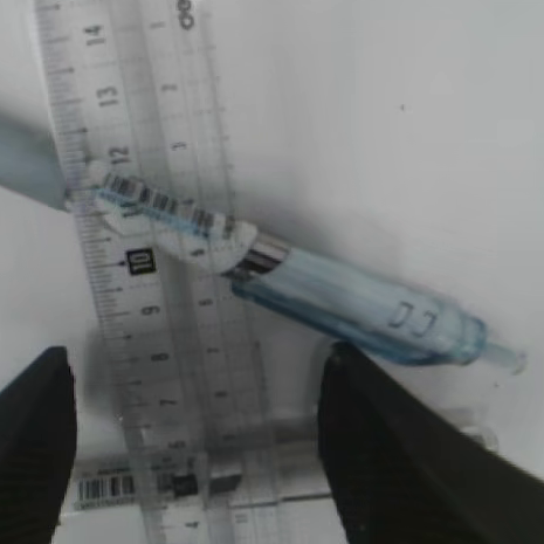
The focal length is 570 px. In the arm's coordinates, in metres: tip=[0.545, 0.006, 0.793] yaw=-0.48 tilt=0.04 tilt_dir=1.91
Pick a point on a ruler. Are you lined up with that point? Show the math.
Ruler: at (129, 47)
Going straight down, the gripper lands at: (194, 361)
Gap right in the picture: about -0.011 m
Gap up in the picture: about 0.063 m
Picture right, in the arm's axes = (cos(yaw), sin(yaw)) = (cos(-0.48), sin(-0.48)) = (0.887, -0.462)
Picture up, in the arm's axes = (-sin(yaw), cos(yaw)) = (0.462, 0.887)
Move = gap right * picture right + gap up * picture up = -0.011 * (0.887, -0.462) + 0.063 * (0.462, 0.887) = (0.019, 0.061) m
Goal = tip + move = (0.545, 0.006) + (0.019, 0.061) = (0.564, 0.067) m
Distance to move = sqrt(0.019^2 + 0.061^2) = 0.064 m
Lined up (within 0.02 m)? 0.064 >= 0.02, so no
